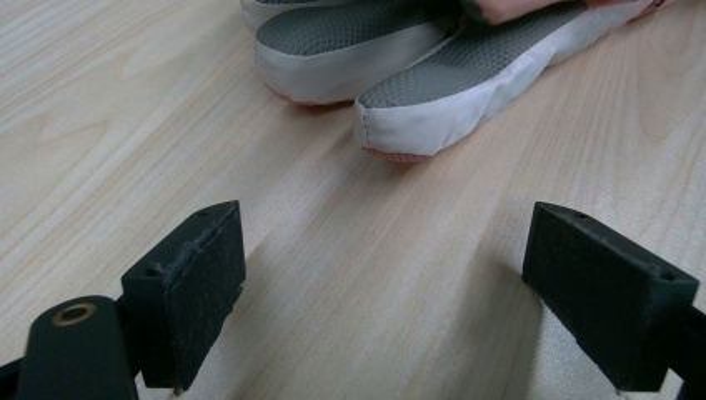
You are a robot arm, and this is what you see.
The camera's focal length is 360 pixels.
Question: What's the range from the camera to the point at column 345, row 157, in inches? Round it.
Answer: 5 inches

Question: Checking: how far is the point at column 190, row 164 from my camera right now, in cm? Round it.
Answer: 12 centimetres

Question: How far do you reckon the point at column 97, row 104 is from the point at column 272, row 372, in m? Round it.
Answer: 0.12 metres

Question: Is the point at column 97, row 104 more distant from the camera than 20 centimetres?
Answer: no

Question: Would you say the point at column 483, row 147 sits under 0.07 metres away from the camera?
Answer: no

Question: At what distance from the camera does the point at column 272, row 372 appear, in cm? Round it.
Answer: 9 centimetres

